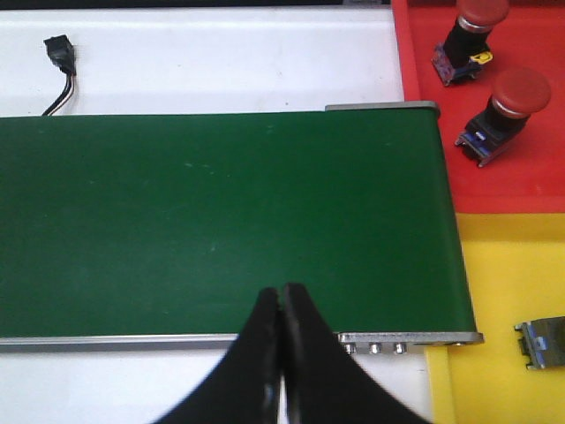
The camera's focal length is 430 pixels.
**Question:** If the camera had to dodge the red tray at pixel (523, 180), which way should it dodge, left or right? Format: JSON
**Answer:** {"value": "left"}

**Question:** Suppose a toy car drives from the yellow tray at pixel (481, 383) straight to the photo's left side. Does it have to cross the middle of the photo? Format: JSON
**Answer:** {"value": "yes"}

